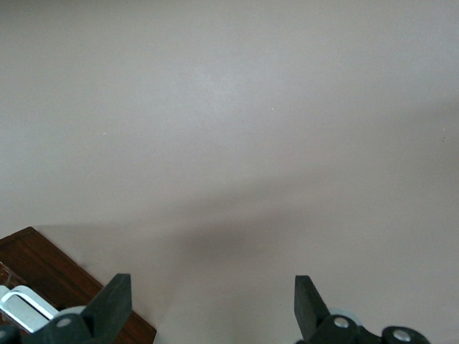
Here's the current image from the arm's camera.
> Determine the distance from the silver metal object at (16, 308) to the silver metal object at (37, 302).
About 2.6 cm.
